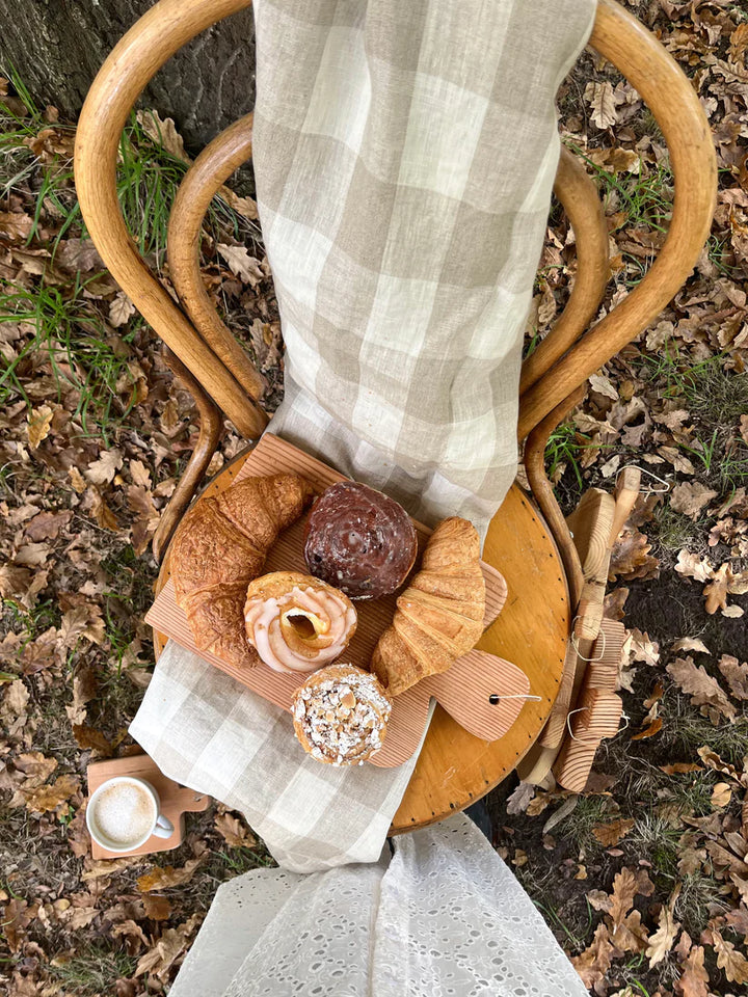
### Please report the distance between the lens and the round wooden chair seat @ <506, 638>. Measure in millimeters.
923 mm.

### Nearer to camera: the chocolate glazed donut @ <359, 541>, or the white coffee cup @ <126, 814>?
The chocolate glazed donut.

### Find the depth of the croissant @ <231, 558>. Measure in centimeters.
82.0 cm.

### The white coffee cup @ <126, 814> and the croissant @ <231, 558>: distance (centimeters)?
44.4 cm.

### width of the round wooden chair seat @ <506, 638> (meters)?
0.428 m.

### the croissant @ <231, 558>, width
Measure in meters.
0.088 m.

